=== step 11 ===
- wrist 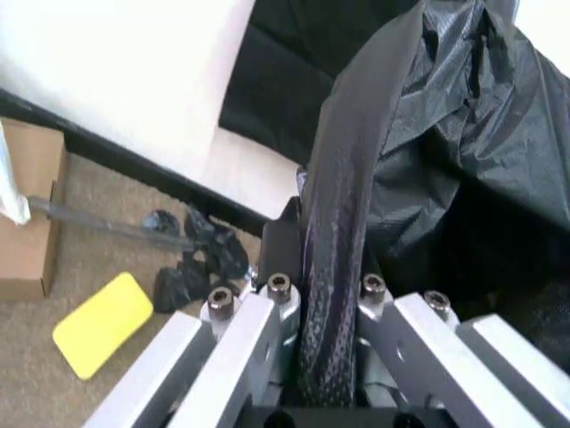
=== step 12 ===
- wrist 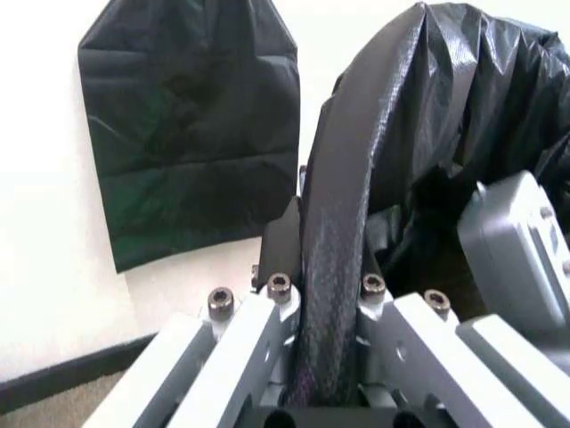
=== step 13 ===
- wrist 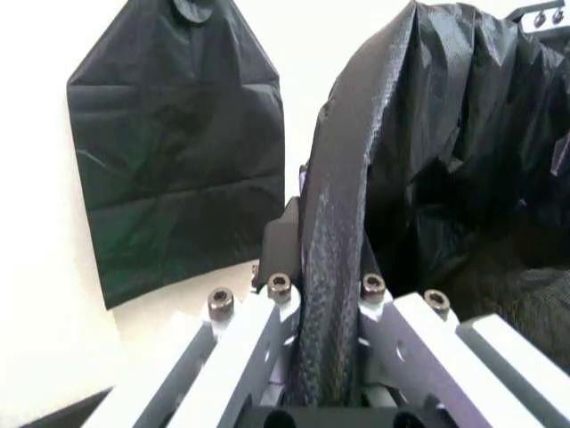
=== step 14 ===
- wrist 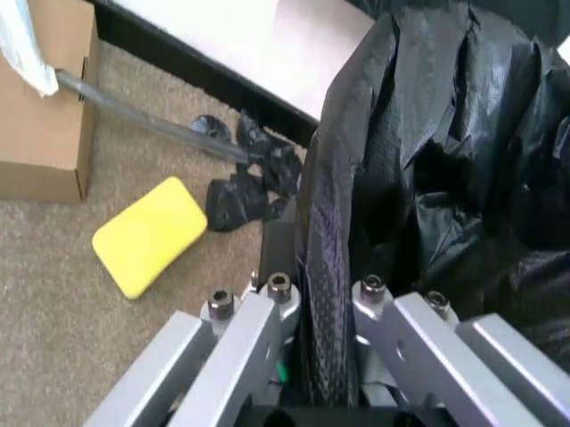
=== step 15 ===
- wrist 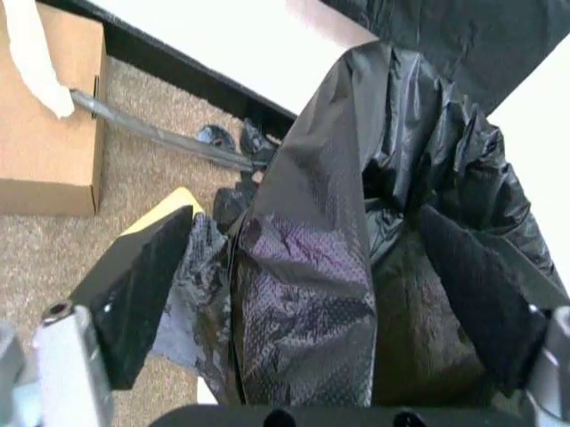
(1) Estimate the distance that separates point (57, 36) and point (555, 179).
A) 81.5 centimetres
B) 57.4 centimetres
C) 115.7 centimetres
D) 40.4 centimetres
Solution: A
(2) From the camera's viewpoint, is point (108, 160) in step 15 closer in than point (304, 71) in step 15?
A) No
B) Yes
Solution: B
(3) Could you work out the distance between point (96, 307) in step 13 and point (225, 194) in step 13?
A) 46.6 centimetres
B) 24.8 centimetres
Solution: B
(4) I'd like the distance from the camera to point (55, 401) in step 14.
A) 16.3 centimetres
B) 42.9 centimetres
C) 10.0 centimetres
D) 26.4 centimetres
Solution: D
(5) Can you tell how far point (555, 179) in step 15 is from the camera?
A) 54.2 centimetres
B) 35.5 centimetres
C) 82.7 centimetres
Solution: A
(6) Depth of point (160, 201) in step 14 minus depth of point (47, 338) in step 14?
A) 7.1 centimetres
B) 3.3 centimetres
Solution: A
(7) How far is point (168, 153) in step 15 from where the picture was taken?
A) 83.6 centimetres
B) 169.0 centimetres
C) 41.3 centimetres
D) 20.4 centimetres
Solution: C
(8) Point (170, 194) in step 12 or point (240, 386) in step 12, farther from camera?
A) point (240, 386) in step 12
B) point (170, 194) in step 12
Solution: B
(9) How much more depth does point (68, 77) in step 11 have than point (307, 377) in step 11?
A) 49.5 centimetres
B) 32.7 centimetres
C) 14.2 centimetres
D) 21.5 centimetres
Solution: B
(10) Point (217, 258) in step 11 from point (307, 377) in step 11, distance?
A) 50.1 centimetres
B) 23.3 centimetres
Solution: A
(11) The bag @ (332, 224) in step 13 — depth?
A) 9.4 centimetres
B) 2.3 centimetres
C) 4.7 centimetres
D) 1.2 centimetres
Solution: A
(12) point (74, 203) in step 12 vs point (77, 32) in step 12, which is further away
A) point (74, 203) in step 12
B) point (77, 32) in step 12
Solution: A
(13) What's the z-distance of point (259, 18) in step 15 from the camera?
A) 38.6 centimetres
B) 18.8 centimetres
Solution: A
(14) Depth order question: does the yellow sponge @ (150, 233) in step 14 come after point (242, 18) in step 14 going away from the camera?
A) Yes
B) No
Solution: B
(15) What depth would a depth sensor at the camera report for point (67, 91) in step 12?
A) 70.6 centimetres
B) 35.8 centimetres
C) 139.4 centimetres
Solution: B
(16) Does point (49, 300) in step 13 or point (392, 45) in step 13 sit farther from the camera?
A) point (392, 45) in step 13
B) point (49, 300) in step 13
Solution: B
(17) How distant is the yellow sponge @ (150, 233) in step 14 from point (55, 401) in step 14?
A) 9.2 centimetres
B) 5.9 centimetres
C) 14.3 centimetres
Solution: C
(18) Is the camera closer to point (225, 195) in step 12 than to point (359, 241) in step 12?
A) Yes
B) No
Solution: B
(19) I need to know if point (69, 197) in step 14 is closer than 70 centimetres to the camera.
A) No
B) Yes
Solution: B
